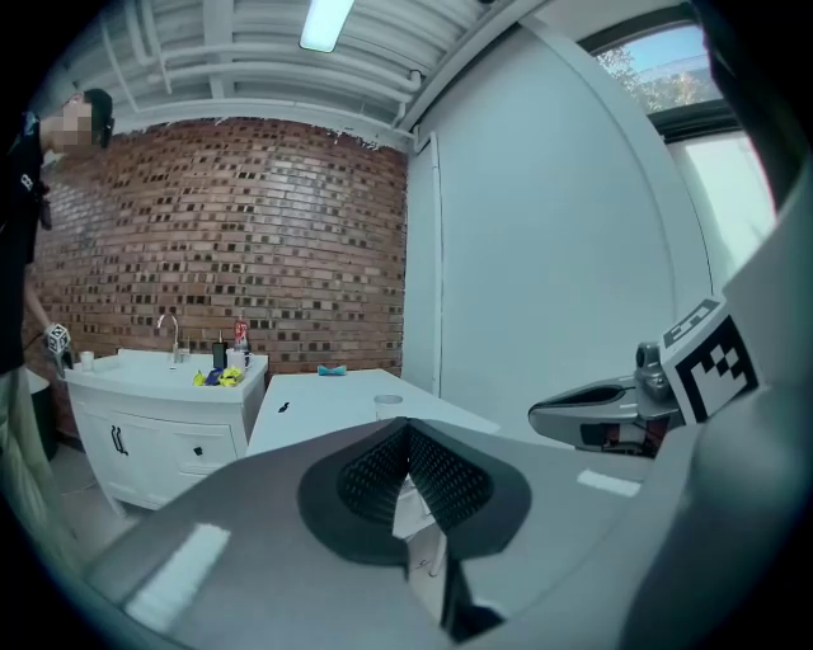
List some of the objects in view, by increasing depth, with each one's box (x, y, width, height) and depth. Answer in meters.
- white cup: [373, 395, 31, 25], 0.441 m
- white cup: [226, 348, 24, 23], 0.697 m

